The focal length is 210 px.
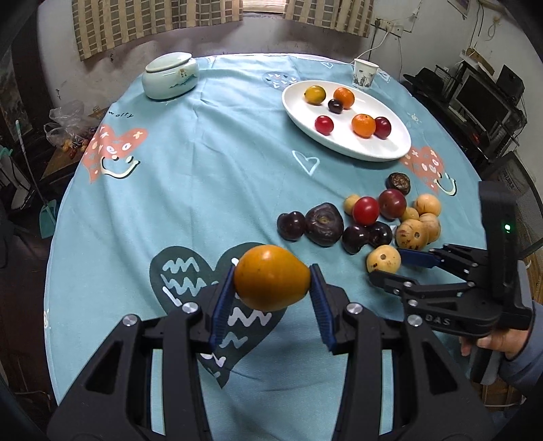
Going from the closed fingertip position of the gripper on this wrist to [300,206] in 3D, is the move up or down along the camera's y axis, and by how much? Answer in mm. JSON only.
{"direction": "up", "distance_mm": 45}

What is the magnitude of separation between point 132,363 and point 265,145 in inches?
11.58

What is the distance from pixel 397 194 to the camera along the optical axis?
23.4 cm

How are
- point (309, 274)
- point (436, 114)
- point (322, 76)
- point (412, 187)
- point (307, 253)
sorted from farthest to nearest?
1. point (436, 114)
2. point (322, 76)
3. point (412, 187)
4. point (307, 253)
5. point (309, 274)

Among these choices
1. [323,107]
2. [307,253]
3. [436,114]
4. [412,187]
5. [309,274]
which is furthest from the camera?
[436,114]

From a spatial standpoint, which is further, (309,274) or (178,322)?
(309,274)

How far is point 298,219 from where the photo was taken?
0.212 m

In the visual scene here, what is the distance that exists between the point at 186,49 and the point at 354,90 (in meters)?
0.929

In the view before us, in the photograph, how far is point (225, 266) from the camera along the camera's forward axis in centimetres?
19.8

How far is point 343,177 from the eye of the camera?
0.277 meters

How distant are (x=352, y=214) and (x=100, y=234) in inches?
12.35

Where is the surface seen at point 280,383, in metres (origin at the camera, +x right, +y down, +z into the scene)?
(0.008, 0.153, 0.144)

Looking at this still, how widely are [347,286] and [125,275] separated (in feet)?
0.774

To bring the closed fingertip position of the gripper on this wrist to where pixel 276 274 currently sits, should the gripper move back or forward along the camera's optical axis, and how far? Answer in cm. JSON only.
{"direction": "back", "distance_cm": 3.1}

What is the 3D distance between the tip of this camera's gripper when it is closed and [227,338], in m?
0.095

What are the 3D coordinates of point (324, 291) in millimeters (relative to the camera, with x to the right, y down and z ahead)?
(25, 36, 91)

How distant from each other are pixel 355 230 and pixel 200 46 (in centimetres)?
113.7

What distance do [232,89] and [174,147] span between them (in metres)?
0.208

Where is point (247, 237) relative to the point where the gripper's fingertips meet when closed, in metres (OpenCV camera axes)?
(-0.026, -0.011, 0.089)

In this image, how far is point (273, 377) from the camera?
0.483 ft

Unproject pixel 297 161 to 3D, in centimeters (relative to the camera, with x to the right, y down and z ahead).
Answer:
(3.6, -7.3, 27.7)

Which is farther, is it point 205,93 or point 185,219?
point 205,93

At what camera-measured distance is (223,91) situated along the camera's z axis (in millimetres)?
380

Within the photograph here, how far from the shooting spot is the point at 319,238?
21.2 centimetres

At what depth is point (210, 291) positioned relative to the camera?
3.57 inches

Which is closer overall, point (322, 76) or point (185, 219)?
point (185, 219)

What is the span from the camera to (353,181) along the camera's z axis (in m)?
0.275
